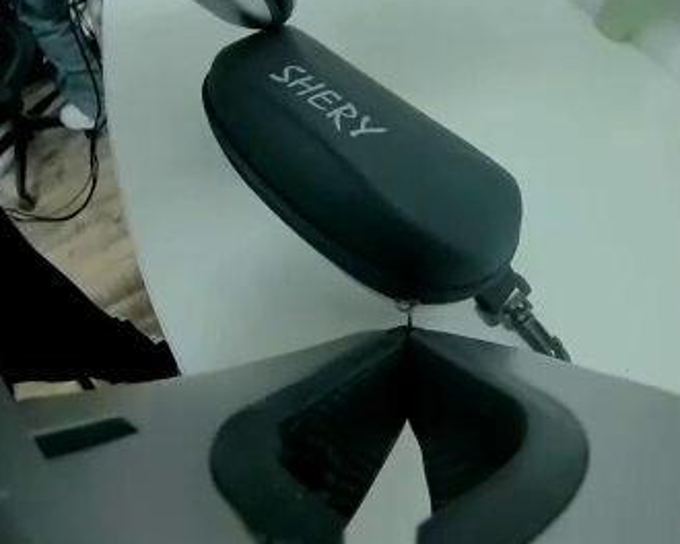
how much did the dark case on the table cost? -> Can't tell the price from a photo.
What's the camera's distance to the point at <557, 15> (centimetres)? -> The depth is 25 centimetres.
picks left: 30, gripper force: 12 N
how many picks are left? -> 30 picks
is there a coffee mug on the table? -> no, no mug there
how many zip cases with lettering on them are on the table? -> just one
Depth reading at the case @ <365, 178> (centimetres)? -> Estimated at 11 centimetres.
